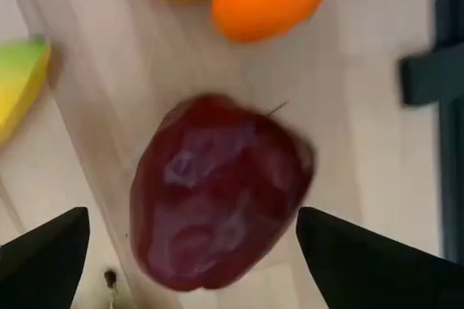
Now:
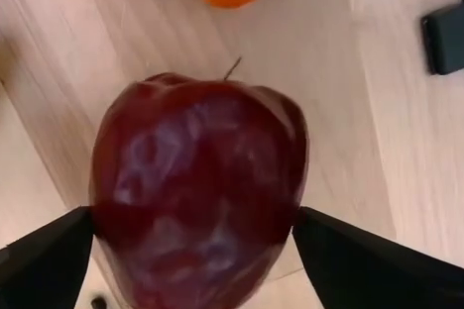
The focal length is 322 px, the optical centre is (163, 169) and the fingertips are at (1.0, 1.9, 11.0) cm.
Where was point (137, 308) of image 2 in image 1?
[147, 273]
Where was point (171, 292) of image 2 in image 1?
[181, 256]
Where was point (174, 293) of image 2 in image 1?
[184, 258]
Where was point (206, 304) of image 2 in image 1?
[204, 273]
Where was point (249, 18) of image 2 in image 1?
[258, 52]
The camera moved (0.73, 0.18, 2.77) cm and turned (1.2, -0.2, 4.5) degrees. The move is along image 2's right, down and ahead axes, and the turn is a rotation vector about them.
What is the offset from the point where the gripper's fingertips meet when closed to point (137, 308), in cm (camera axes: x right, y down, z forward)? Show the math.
Same point in image 1: (147, 273)
Lens distortion: small
Corrected for the turn = (147, 273) rotated by (-1.2, 0.2, -4.5) degrees = (157, 281)
Shift in y = 281 − 308 = -27 px
Pixels from centre = 281 − 169 = 112 px
Depth = (focal length × move down − pixels from centre × move ahead) / shift = (322 × 0.18 − 112 × 2.77) / (-27) = (57.96 − 310.24) / (-27) = -252.28 / (-27) = 9.3 cm
Right of the camera = (x − centre x) × depth / focal length = (137 − 163) × 9.3 / 322 = -0.8 cm
Down from the camera = (y − centre y) × depth / focal length = (308 − 169) × 9.3 / 322 = 4.0 cm
From the fingertips = (right, down, depth) − fingertips = (-0.8, 4.0, 9.3) − (1.0, 1.9, 11.0) = (-1.8, 2.1, -1.7) cm
If I closed now, would that point be between the fingertips? maybe
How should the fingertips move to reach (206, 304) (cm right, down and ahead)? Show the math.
Same point in image 1: (204, 273)
Lens distortion: small
Corrected for the turn = (204, 273) rotated by (-1.2, 0.2, -4.5) degrees = (214, 277)
Shift in y = 277 − 304 = -27 px
Pixels from centre = 277 − 169 = 108 px
Depth = (focal length × move down − pixels from centre × move ahead) / shift = (322 × 0.18 − 108 × 2.77) / (-27) = (57.96 − 299.16) / (-27) = -241.2 / (-27) = 8.9 cm
Right of the camera = (x − centre x) × depth / focal length = (206 − 163) × 8.9 / 322 = 1.2 cm
Down from the camera = (y − centre y) × depth / focal length = (304 − 169) × 8.9 / 322 = 3.7 cm
From the fingertips = (right, down, depth) − fingertips = (1.2, 3.7, 8.9) − (1.0, 1.9, 11.0) = (0.2, 1.8, -2.1) cm
If I closed now, would that point be between the fingertips? maybe
